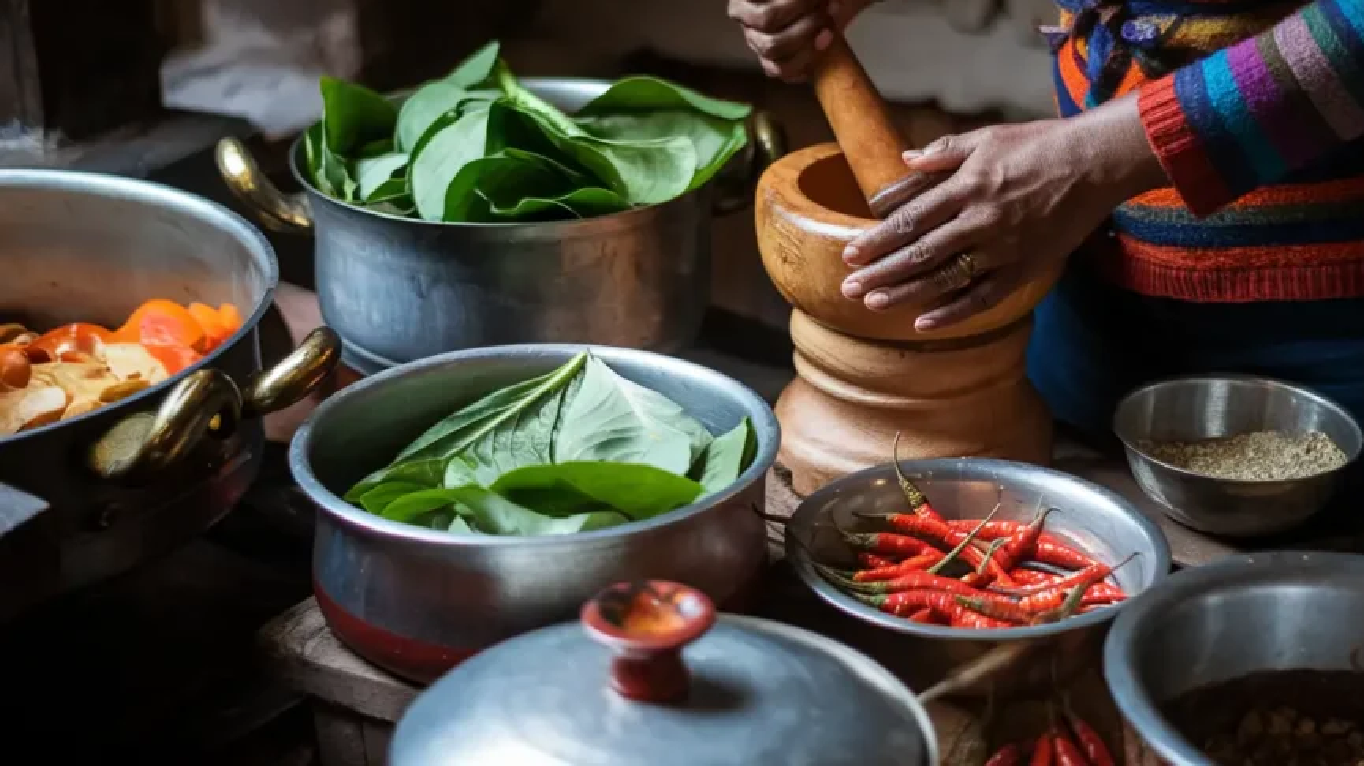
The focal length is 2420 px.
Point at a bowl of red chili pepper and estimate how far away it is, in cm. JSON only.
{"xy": [980, 555], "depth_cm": 133.9}
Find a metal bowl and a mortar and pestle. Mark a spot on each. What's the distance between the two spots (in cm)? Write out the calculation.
Metal bowl: at (488, 572), depth ≈ 120.3 cm
Mortar and pestle: at (868, 342), depth ≈ 144.1 cm
Offset in the image plane ≈ 22.4 cm
Depth offset = 144.1 - 120.3 = 23.8 cm
Straight-line distance = sqrt(offset in the image plane^2 + depth offset^2) = sqrt(22.4^2 + 23.8^2) = 32.7 cm
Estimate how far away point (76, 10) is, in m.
1.909
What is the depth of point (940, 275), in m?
1.377
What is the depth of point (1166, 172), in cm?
134.9
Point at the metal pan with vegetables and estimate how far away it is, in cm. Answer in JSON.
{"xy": [510, 208], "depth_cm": 151.0}
